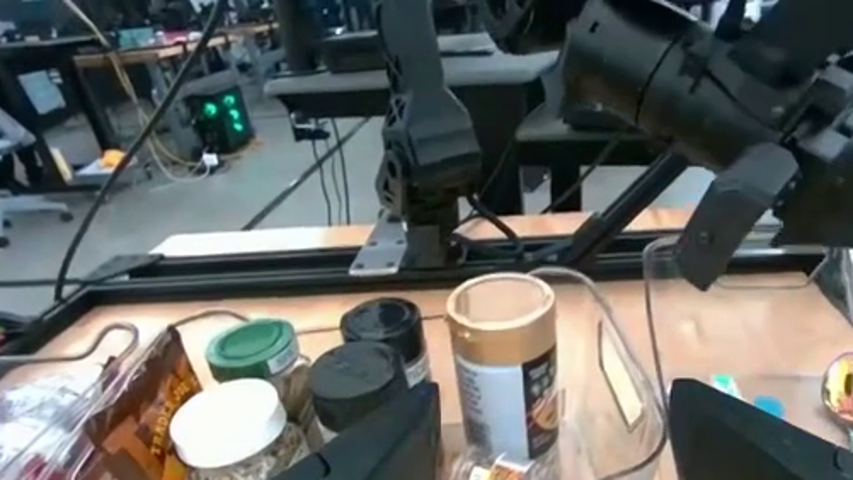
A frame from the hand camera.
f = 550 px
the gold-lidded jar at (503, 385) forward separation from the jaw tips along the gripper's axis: 0.158 m
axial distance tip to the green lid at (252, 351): 0.154 m
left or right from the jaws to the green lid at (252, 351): Left
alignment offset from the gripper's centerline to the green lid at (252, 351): 0.135 m left, 0.063 m down
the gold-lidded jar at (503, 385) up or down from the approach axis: Down
